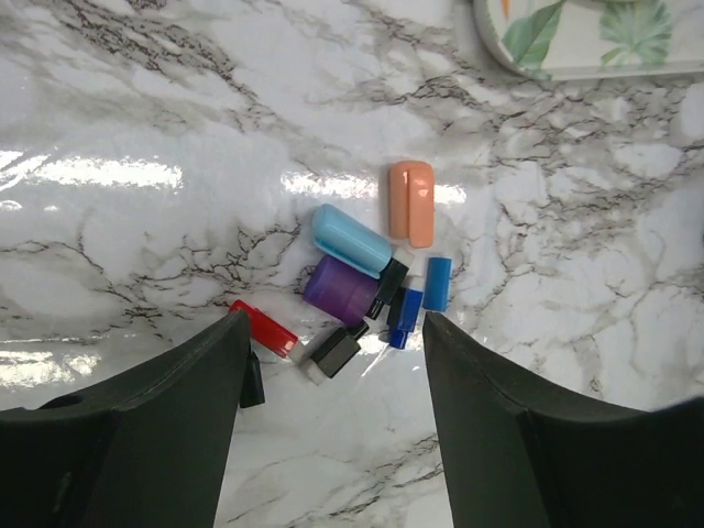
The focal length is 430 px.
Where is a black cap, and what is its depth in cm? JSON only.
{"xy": [253, 385], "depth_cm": 19.9}
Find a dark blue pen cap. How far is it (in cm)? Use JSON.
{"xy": [436, 296], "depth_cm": 24.0}
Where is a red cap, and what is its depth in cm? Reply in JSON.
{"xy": [270, 334], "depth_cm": 20.2}
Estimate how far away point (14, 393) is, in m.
0.175
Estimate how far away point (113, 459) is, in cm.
6.7
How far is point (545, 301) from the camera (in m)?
0.285
